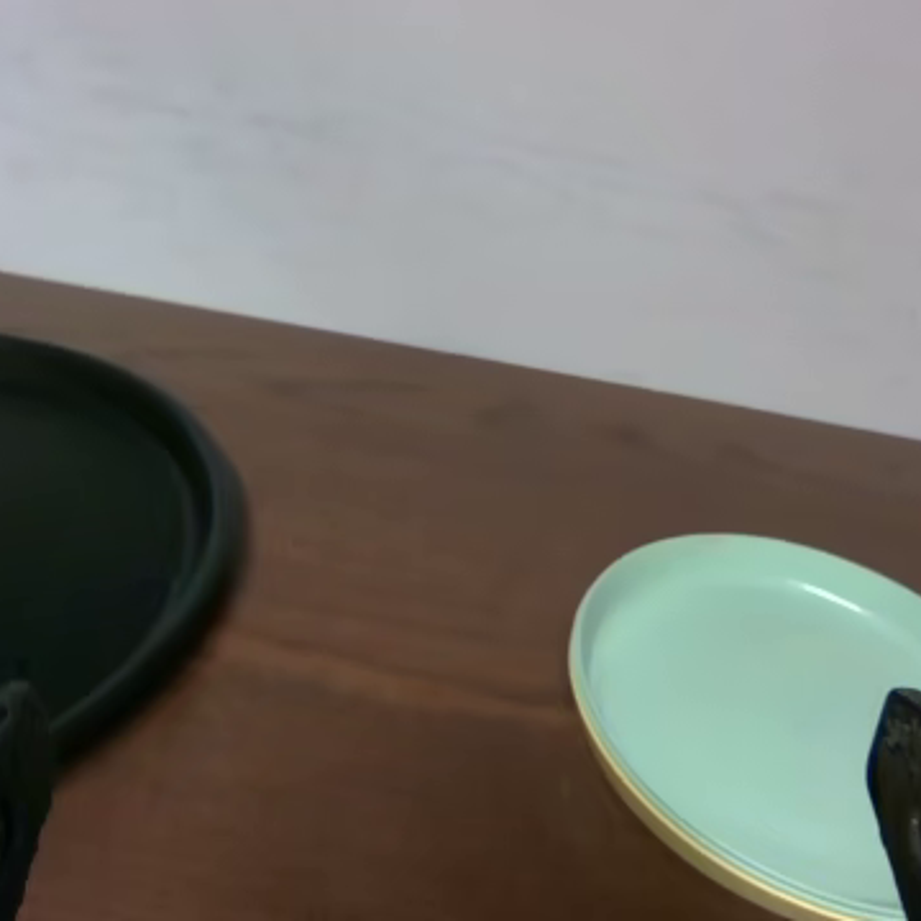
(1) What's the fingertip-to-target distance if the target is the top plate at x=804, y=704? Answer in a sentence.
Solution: Measured at the fingertips, my distance to the top plate at x=804, y=704 is 30.2 centimeters.
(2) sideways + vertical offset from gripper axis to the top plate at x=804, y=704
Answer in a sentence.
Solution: To center the top plate at x=804, y=704 on the tool axis, the gripper moves 14.8 centimeters right and 16.8 centimeters down.
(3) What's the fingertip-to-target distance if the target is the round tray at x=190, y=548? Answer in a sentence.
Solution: Measured at the fingertips, my distance to the round tray at x=190, y=548 is 30.5 centimeters.
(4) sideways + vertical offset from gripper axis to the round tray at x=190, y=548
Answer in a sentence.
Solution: Aligning the claw with the round tray at x=190, y=548 in the end effector's frame takes 11.9 centimeters left and 12.3 centimeters down.
